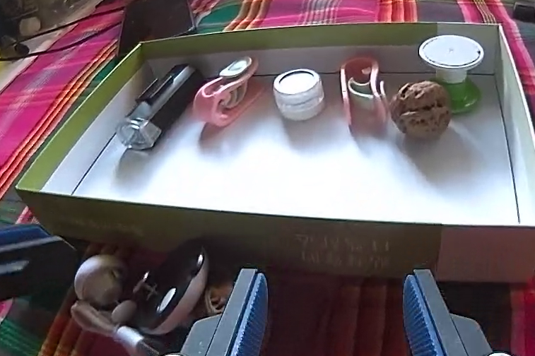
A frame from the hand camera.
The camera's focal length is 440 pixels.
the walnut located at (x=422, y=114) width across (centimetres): 2.9
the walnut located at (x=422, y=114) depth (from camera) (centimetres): 19.9
